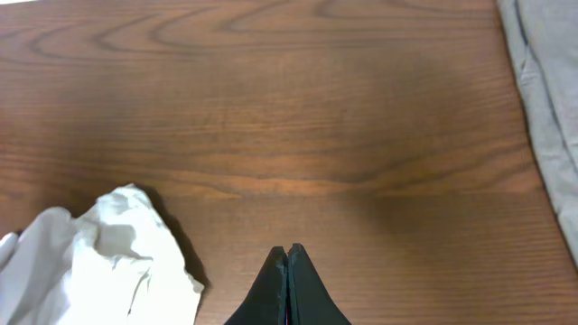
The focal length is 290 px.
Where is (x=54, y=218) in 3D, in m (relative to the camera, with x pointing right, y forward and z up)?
(-0.226, 0.283, -0.056)

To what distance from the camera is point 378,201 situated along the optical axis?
0.948ft

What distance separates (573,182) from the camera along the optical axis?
0.864 ft

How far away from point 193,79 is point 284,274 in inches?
13.87

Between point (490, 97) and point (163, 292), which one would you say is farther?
point (490, 97)

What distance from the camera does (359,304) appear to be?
0.845 feet

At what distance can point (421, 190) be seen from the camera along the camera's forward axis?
11.32 inches

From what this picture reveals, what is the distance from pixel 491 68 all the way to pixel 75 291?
0.496 m

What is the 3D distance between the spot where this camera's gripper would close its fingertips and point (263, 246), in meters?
0.200

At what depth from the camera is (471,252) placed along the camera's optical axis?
0.856 ft

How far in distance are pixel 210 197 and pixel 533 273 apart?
0.305m

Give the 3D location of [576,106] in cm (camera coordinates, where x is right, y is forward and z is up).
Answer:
(28.4, 28.4, 5.4)

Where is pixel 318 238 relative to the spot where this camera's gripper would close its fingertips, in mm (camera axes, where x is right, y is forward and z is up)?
(31, 189, -40)

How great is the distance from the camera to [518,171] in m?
0.281

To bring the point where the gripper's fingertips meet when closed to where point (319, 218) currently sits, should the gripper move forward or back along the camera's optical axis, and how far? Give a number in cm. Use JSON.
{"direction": "forward", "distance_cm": 19.6}

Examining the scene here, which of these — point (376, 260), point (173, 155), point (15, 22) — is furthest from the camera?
point (15, 22)

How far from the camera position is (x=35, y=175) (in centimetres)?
35.7

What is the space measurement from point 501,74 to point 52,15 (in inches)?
25.58

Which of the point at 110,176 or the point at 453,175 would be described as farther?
the point at 110,176

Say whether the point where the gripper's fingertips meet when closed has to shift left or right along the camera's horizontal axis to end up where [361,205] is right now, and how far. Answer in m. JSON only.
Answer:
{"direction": "right", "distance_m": 0.075}

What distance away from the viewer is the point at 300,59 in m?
0.368

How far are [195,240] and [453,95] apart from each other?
318 mm

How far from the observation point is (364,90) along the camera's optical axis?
0.338m

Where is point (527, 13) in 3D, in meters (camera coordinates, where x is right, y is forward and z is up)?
(0.273, 0.328, 0.167)

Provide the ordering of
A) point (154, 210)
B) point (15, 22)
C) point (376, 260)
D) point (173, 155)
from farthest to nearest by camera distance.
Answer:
point (15, 22), point (173, 155), point (154, 210), point (376, 260)

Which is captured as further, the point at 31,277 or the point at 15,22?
the point at 15,22

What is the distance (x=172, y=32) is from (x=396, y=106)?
32.6cm
